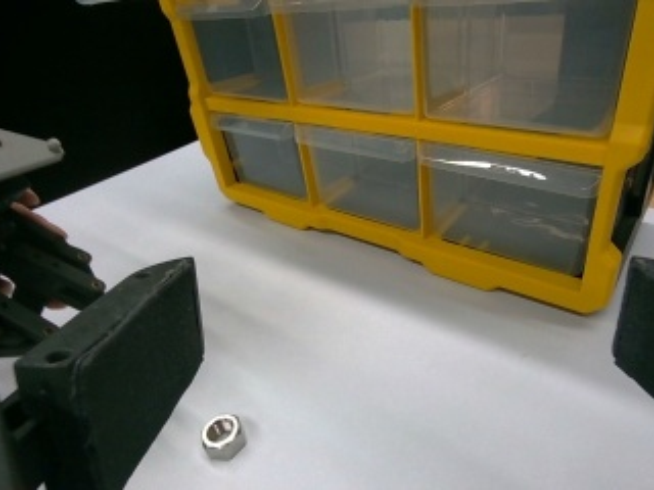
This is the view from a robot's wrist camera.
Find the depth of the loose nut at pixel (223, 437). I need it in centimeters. Approx. 25.2 centimeters
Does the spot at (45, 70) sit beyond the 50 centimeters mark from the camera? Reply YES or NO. YES
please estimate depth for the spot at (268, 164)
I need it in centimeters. Approx. 44.3 centimeters
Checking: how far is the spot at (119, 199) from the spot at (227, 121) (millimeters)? Approx. 224 millimeters
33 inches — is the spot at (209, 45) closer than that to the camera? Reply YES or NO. YES
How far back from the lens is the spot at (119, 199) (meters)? Approx. 0.575 meters
